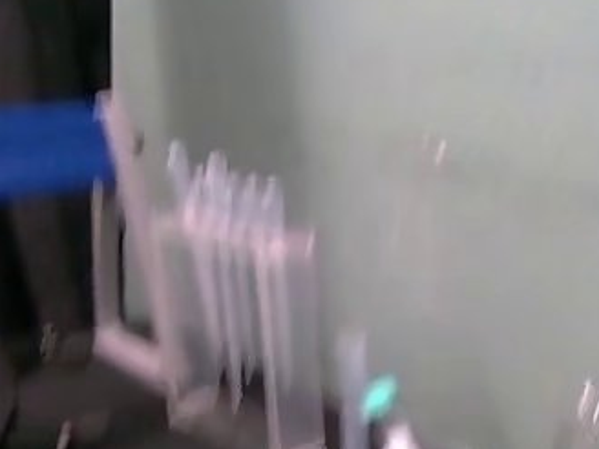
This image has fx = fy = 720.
Compute the depth of the spot at [444, 73] in camera coordinates. Use cm. Number only.
Answer:
88.1
If I'm looking through this camera, how far away is the spot at [63, 234], in cm? Number only.
Answer:
102.6
Estimate the distance from the camera to the spot at [450, 400]. Use cm. Number only.
Answer:
99.1
Please determine how far apart the spot at [322, 203] and the spot at [260, 59] are. Use cm. Number only.
Answer:
25.6
